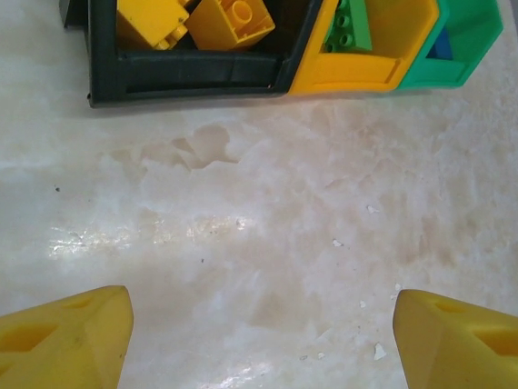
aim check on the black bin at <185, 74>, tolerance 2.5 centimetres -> nope
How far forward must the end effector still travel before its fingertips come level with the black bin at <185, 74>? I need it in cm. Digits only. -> 12.0
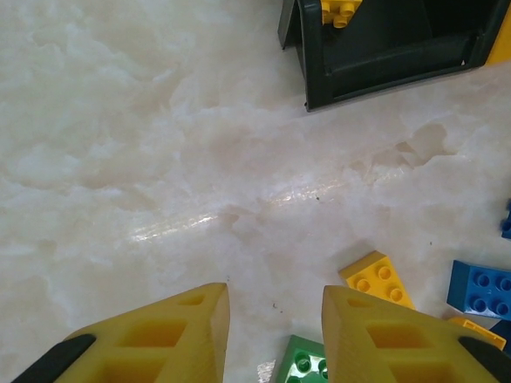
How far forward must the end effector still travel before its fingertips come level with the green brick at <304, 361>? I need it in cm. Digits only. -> 7.5
